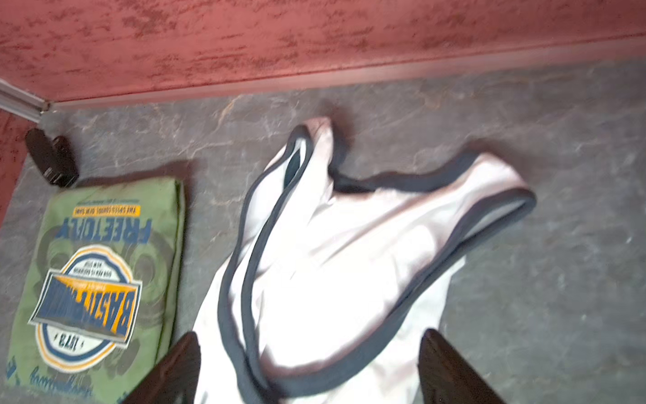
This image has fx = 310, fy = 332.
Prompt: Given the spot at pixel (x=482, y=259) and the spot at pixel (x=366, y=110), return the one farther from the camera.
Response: the spot at pixel (x=366, y=110)

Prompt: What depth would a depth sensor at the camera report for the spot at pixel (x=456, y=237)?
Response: 26 cm

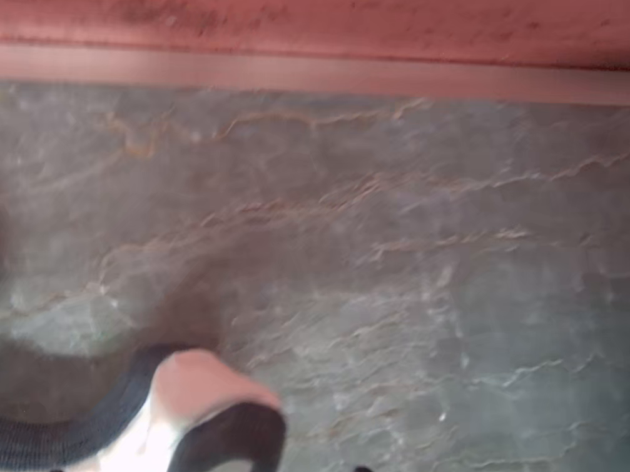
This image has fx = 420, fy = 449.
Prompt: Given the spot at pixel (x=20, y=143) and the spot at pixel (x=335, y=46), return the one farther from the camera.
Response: the spot at pixel (x=335, y=46)

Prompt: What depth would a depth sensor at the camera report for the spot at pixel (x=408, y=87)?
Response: 23 cm

